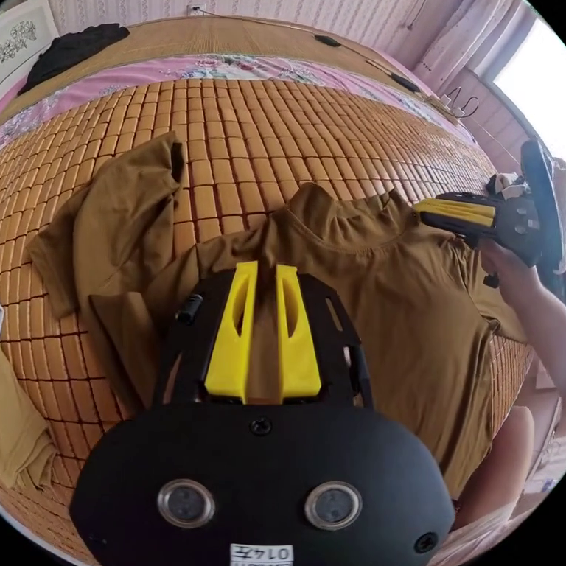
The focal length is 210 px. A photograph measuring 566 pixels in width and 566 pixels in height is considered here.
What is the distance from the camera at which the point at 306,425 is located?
0.049 metres

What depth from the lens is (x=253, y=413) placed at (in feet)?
0.168

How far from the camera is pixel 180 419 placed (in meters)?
0.047

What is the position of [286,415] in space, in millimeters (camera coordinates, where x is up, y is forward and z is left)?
(-37, 51, -1)

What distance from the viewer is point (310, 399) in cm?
6.5

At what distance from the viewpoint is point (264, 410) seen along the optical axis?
5.2 centimetres

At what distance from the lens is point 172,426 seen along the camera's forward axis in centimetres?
4.5

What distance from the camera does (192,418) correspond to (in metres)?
0.048

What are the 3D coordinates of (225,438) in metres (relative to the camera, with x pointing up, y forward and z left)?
(-0.042, 0.045, 0.014)

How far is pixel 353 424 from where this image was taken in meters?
0.049

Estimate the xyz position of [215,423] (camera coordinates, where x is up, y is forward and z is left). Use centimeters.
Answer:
(-3.9, 4.8, 1.8)

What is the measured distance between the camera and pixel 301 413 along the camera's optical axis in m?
0.052
